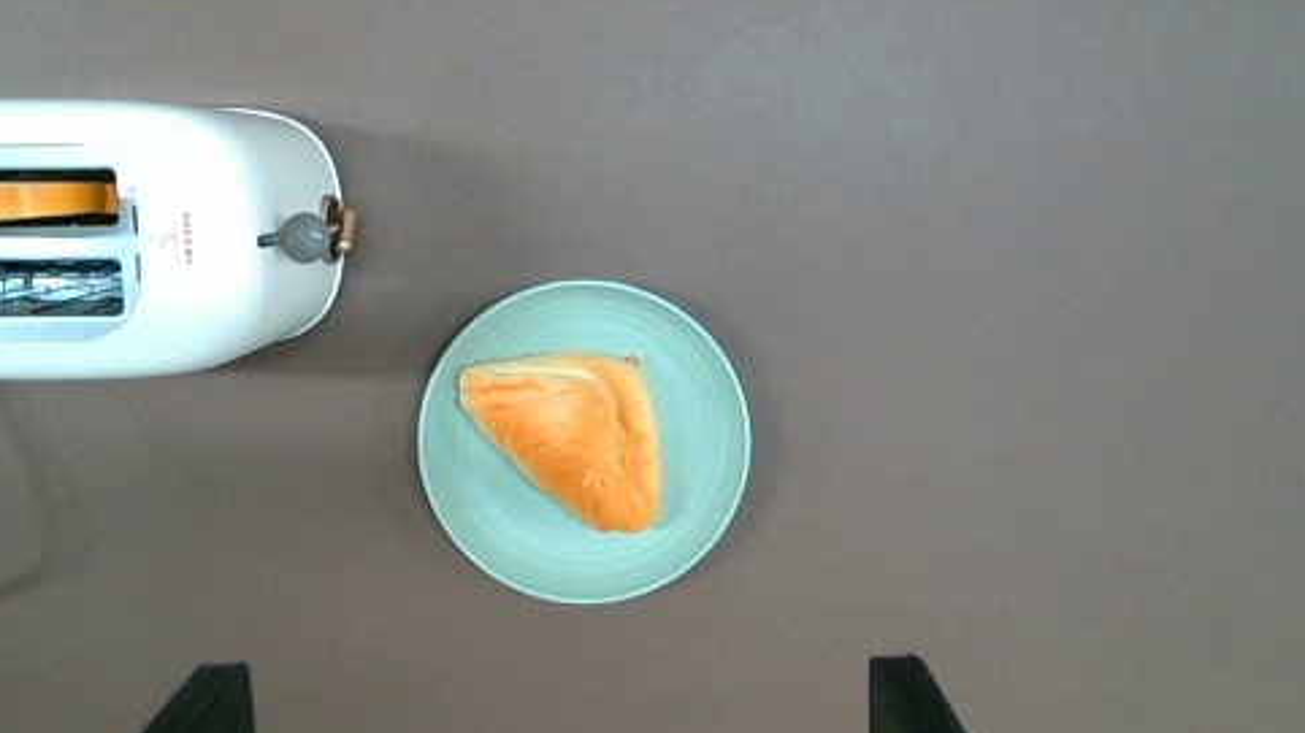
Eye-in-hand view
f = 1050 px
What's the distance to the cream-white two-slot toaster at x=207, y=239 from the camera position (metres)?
Roughly 0.470 metres from the viewpoint.

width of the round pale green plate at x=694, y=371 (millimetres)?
Looks like 200 millimetres.

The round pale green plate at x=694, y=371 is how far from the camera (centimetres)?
Estimated at 63.3 centimetres.

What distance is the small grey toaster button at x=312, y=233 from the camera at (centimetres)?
Roughly 50.2 centimetres.

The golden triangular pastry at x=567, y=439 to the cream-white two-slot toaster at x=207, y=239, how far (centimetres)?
Roughly 22.7 centimetres in a straight line.

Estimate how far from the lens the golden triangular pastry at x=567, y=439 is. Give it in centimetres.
The depth is 59.7 centimetres.

